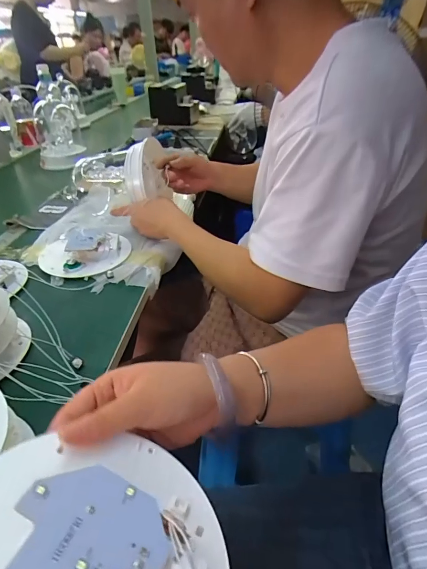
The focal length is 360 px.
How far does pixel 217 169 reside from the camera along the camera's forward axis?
2.277ft

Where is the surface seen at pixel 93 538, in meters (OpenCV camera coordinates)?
(-0.056, 0.118, 0.166)

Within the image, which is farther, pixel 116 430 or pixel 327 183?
pixel 327 183

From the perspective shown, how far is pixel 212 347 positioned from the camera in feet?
2.122

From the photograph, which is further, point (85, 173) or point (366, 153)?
point (85, 173)

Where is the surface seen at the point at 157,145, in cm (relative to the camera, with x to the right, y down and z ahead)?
(-11.0, -27.5, 70.7)

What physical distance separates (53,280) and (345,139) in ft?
1.465

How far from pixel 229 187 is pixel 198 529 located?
24.26 inches

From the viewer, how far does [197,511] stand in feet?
0.690

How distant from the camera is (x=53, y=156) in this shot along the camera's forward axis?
1018mm

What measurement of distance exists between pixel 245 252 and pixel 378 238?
0.180 meters

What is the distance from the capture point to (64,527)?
166 millimetres

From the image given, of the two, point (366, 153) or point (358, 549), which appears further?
point (366, 153)

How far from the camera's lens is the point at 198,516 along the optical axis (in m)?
0.209

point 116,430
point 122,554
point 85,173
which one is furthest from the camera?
point 85,173

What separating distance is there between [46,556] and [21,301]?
0.422m

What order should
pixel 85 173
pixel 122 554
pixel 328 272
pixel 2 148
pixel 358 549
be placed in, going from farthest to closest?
1. pixel 2 148
2. pixel 85 173
3. pixel 328 272
4. pixel 358 549
5. pixel 122 554

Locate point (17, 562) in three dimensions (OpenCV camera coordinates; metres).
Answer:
(-0.082, 0.117, 0.151)

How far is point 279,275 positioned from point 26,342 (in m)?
0.325

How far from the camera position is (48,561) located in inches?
6.09

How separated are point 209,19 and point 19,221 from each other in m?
0.496

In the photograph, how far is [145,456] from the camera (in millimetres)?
227

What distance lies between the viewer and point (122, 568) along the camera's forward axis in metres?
0.162
